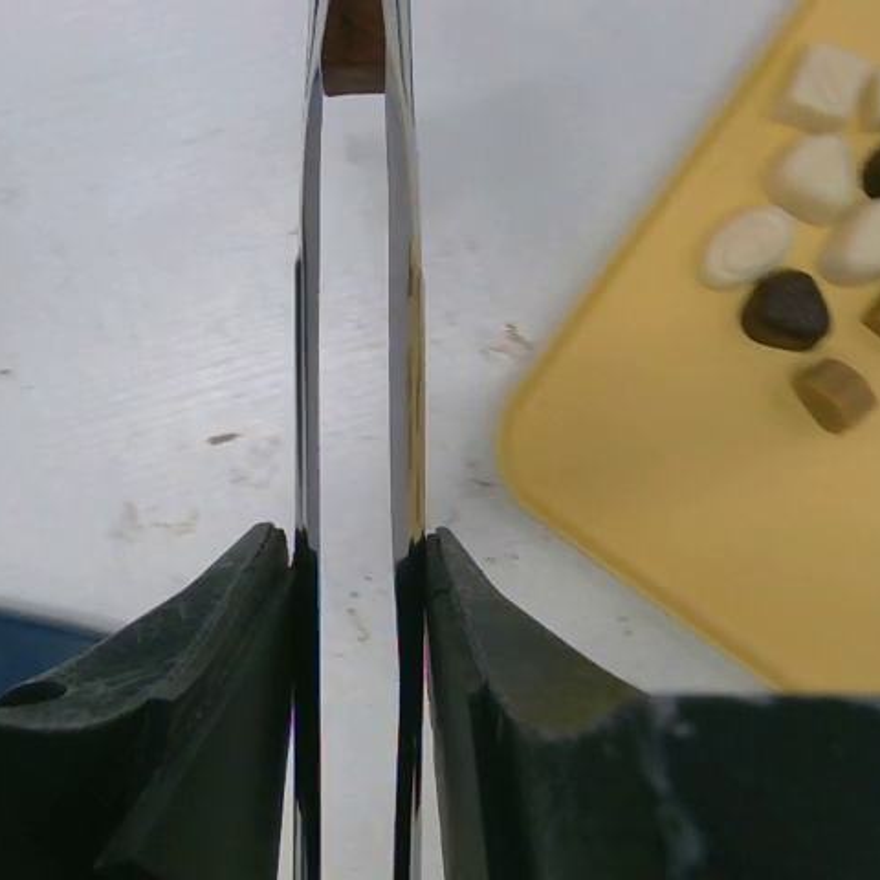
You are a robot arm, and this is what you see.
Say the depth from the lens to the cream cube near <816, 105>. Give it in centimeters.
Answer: roughly 28.7 cm
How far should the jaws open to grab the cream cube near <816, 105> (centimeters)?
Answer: roughly 2.5 cm
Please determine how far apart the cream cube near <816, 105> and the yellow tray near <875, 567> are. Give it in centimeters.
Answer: roughly 17.9 cm
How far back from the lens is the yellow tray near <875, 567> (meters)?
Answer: roughly 0.314 m
